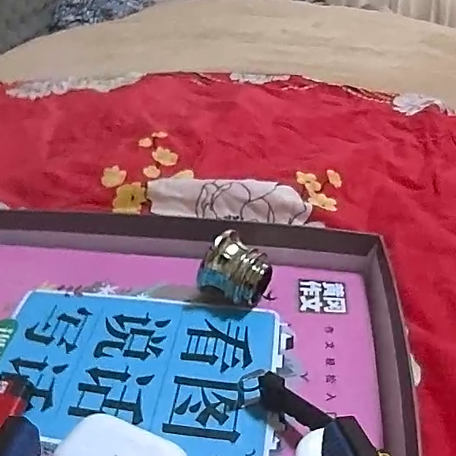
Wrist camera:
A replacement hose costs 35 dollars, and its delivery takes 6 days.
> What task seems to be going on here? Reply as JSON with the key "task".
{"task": "handling a shiny metal fitting in a shallow tray"}
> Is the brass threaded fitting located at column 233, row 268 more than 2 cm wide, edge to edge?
yes
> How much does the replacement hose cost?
The replacement hose costs 35 dollars.
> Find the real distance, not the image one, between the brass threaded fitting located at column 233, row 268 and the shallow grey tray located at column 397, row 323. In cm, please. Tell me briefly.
They're about 9.9 cm apart.
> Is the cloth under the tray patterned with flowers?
Yes, it is.
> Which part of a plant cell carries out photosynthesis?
The chloroplast
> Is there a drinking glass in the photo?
No, there is no drinking glass in view.
